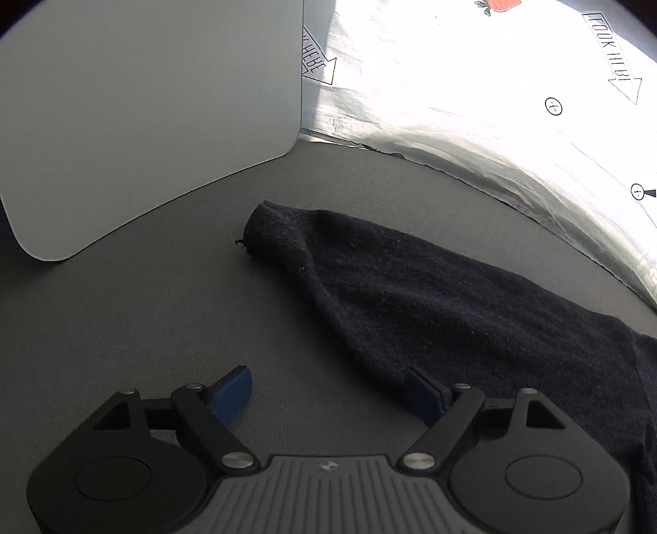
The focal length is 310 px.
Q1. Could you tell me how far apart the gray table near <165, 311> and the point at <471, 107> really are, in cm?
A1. about 49.8 centimetres

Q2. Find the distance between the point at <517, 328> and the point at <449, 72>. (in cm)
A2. about 41.0 centimetres

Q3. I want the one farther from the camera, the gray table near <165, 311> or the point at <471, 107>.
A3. the point at <471, 107>

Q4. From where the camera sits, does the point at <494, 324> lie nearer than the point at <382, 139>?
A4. yes

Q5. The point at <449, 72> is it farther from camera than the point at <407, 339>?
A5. yes

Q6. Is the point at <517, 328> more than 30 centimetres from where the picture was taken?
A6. no

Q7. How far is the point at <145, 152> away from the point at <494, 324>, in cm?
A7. about 33.1 centimetres

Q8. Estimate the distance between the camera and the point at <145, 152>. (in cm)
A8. about 22.3 centimetres

